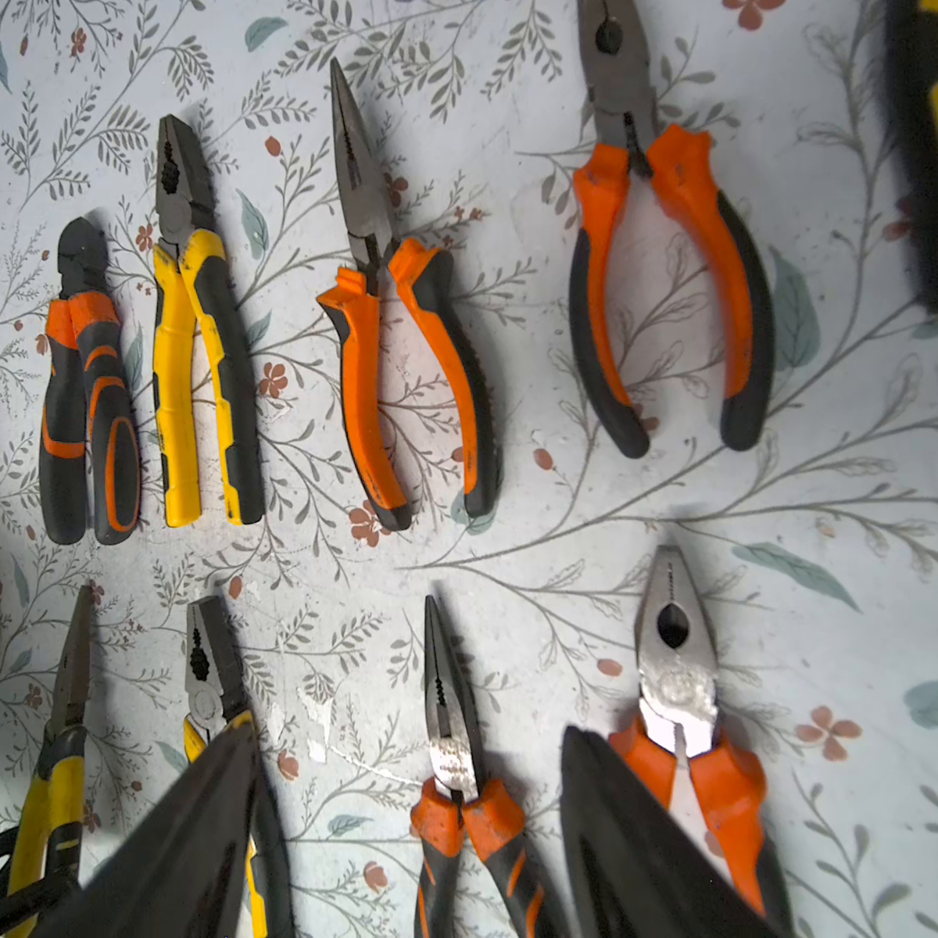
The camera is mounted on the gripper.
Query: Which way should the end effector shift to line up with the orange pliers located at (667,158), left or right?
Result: right
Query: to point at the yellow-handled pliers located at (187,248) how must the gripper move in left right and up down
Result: left by 4.0 inches, up by 2.4 inches
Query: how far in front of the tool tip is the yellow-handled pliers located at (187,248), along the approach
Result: 7.3 inches
